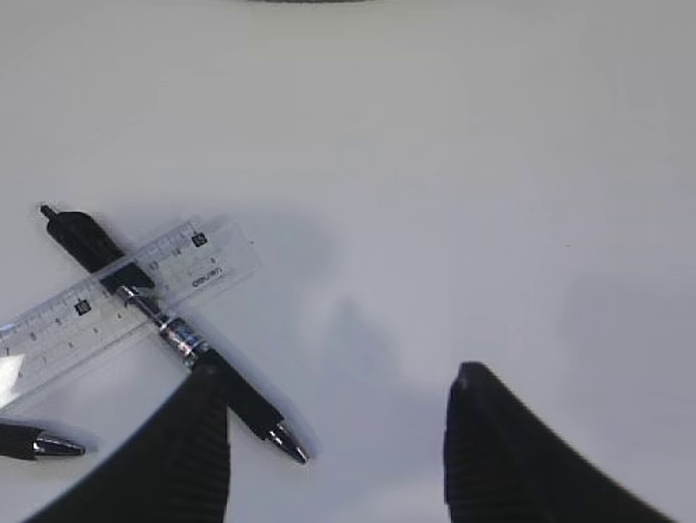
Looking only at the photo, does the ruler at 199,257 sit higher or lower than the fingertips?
Higher

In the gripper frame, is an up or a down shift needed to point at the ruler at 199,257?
Down

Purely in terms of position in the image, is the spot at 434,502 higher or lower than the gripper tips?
Lower

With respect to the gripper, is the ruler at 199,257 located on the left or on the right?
Left

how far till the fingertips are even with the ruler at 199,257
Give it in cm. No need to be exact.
About 15cm

